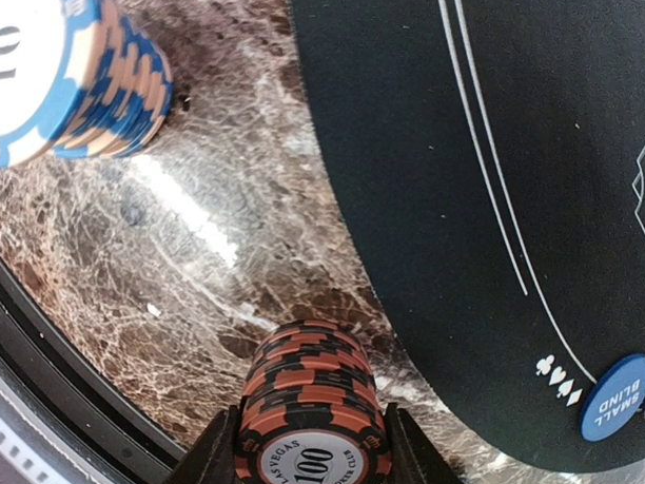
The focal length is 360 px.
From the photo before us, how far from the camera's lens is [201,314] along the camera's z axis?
11.0 centimetres

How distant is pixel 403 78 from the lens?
9.3cm

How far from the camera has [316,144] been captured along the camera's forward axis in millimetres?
99

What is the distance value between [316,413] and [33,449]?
0.570 feet

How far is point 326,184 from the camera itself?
0.334 feet

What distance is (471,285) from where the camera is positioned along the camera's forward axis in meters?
0.11

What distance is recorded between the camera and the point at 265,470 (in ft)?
0.24

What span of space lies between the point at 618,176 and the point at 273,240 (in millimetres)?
126

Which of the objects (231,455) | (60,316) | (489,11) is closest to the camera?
(231,455)

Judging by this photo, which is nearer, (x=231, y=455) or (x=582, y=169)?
(x=231, y=455)

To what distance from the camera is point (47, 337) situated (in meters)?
0.11

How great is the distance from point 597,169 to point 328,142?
0.10 metres

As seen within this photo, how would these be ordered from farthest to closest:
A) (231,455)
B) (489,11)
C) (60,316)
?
1. (60,316)
2. (489,11)
3. (231,455)

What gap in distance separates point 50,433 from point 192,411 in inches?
3.37

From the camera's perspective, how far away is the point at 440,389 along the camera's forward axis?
11.7 cm

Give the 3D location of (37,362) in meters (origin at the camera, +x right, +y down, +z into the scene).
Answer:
(-0.120, 0.051, 0.114)

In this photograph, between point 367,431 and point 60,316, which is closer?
point 367,431

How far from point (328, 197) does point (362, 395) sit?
0.179 feet

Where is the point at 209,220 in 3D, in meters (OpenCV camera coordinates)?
(-0.034, -0.006, 0.103)

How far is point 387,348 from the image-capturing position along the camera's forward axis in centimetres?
11.5

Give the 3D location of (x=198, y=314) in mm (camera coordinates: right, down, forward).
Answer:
(-40, 24, 110)

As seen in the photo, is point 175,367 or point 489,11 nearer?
point 489,11

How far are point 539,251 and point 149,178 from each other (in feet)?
0.42
